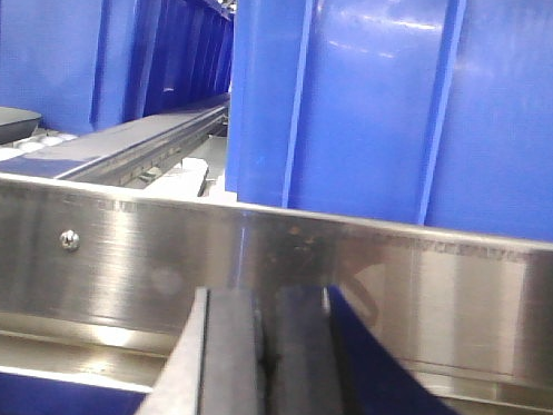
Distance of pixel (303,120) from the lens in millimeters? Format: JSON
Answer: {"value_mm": 259}
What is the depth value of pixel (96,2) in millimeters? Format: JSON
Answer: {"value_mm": 482}
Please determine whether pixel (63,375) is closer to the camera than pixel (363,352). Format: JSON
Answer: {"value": false}
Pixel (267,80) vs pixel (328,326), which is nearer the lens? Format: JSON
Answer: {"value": "pixel (328,326)"}
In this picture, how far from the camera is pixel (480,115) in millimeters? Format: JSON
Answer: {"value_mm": 250}
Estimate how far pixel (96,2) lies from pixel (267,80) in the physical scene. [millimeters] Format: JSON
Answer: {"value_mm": 299}
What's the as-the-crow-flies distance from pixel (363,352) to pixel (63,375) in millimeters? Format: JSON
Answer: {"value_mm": 206}
